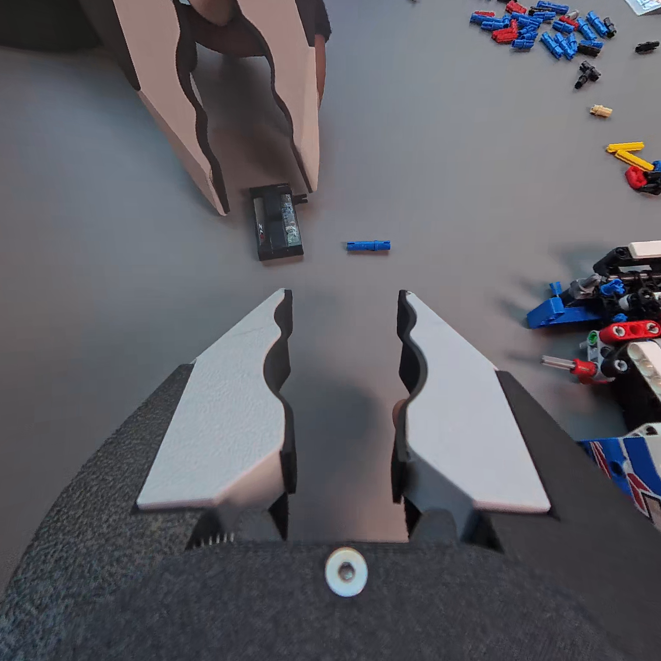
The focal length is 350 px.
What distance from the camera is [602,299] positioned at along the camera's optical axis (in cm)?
16.8

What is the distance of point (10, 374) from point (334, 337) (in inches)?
6.00

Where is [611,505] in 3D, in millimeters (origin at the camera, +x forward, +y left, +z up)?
(60, -50, -31)

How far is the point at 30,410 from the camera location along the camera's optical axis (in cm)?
16.8

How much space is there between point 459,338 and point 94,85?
28.4 cm

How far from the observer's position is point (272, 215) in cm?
19.5

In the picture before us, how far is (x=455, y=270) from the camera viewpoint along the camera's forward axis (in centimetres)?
19.1

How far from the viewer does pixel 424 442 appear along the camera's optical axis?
72mm

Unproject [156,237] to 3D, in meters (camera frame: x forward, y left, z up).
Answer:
(0.198, 0.094, 0.052)

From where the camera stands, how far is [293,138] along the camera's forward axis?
0.18 metres

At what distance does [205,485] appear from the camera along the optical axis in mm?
66

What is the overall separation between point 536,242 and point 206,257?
0.613ft

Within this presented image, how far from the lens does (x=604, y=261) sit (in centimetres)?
17.3

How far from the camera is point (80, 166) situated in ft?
0.70

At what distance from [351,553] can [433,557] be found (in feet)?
0.04

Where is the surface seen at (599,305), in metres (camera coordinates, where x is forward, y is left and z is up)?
(0.172, -0.137, 0.013)
